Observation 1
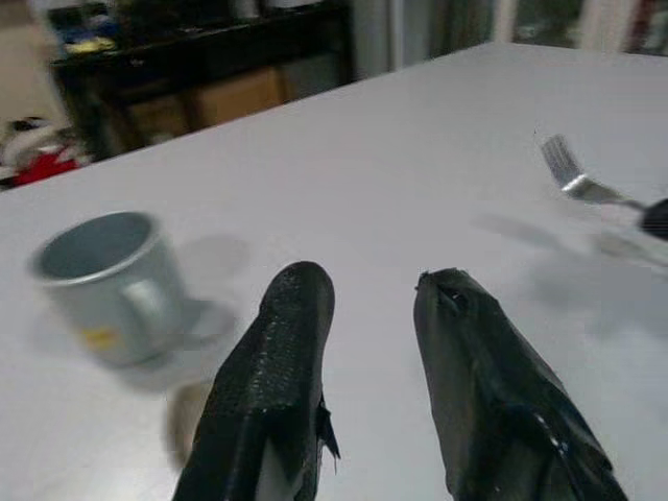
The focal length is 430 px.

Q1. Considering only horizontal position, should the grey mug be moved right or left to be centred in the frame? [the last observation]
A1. right

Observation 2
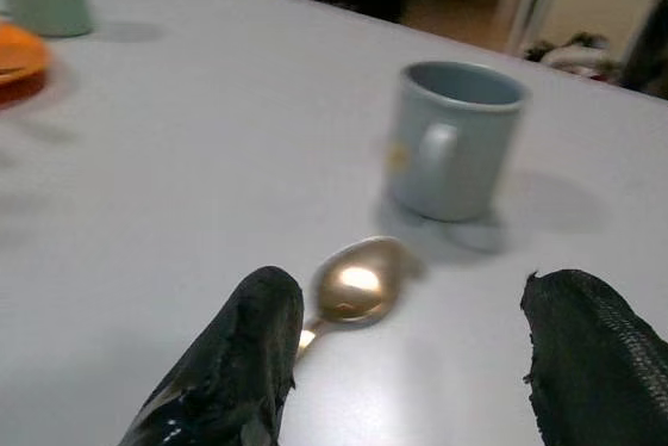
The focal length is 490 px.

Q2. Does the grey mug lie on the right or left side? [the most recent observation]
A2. right

